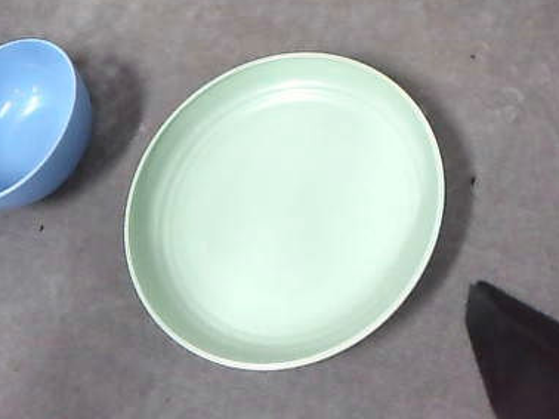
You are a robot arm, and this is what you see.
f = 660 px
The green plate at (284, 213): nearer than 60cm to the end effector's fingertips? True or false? true
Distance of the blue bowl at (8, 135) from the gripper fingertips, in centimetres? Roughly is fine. roughly 44cm
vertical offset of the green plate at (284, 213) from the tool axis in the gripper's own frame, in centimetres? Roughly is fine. down by 11cm
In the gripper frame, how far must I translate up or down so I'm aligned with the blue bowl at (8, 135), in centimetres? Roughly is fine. down by 11cm
